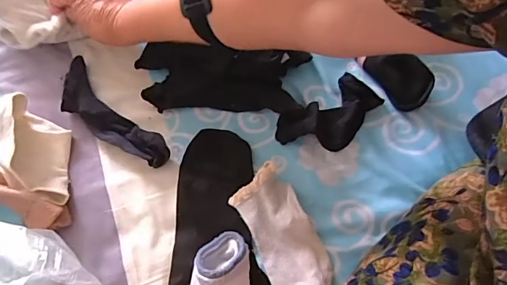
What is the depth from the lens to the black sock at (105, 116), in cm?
48.0
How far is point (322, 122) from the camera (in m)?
0.46
